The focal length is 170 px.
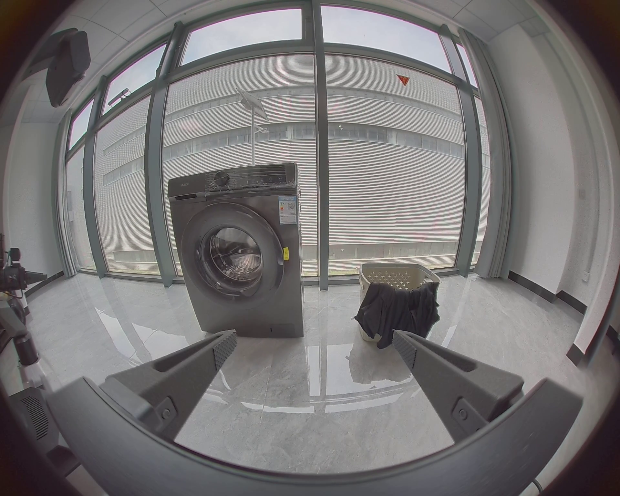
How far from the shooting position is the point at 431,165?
120.3cm

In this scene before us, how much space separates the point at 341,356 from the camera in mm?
708

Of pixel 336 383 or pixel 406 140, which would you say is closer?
pixel 336 383

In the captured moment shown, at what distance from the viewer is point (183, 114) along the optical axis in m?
1.019

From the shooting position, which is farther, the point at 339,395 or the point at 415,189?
the point at 415,189

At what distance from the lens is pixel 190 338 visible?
0.759 meters

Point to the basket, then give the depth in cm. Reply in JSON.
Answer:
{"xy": [394, 274], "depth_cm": 89.9}

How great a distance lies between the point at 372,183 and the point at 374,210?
21.8cm

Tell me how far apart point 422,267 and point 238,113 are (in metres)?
1.711

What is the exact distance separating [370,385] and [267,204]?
2.764ft

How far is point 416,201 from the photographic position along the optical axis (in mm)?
1295

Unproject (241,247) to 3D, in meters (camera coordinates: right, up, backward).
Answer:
(-0.308, 0.004, -0.715)

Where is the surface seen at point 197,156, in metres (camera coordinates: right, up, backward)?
(-0.956, 0.779, -1.143)

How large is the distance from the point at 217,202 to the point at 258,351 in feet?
2.364

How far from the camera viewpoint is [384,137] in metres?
1.137

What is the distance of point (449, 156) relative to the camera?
1.172 meters

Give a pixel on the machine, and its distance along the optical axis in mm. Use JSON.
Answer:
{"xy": [239, 258], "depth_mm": 735}

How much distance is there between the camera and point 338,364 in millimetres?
664
